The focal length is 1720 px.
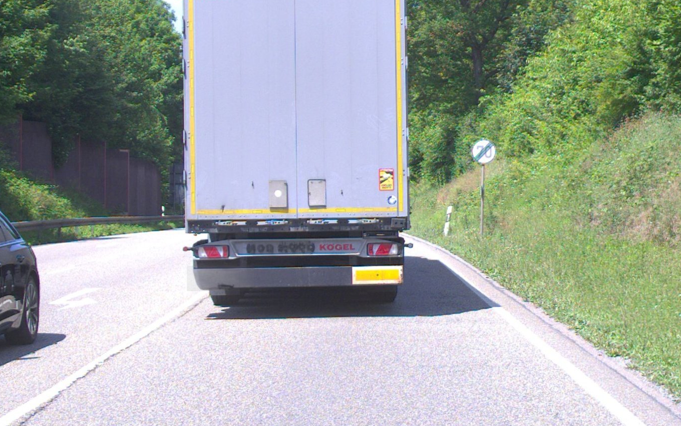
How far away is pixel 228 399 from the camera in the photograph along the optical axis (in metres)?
12.0

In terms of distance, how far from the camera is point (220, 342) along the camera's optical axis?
16573mm

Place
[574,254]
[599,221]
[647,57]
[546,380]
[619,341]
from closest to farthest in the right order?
[546,380] → [619,341] → [574,254] → [599,221] → [647,57]

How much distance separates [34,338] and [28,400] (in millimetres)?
4793

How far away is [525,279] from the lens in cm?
2570

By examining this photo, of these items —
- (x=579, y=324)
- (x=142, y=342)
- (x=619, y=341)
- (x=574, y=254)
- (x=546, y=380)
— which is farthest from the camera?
(x=574, y=254)

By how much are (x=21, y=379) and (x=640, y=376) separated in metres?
4.77

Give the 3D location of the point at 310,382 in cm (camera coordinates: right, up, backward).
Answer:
(-23, -126, -1282)

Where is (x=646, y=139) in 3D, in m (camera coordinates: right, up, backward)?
(6.28, 1.50, -35.06)

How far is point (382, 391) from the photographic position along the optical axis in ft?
40.1

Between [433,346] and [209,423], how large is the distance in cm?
525

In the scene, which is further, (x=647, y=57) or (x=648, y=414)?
(x=647, y=57)

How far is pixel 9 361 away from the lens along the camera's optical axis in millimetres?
14908

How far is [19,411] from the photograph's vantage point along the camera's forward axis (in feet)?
37.2

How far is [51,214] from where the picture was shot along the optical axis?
68132mm

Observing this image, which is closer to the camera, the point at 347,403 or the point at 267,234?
the point at 347,403

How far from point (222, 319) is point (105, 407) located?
7.65 meters

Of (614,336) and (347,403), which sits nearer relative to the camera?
(347,403)

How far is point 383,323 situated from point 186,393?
641 cm

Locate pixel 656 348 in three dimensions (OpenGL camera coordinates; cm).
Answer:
(273, -116, -1474)

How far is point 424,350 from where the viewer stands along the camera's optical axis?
15.4 m

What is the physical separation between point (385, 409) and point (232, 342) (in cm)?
554

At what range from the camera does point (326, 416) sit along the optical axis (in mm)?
10948
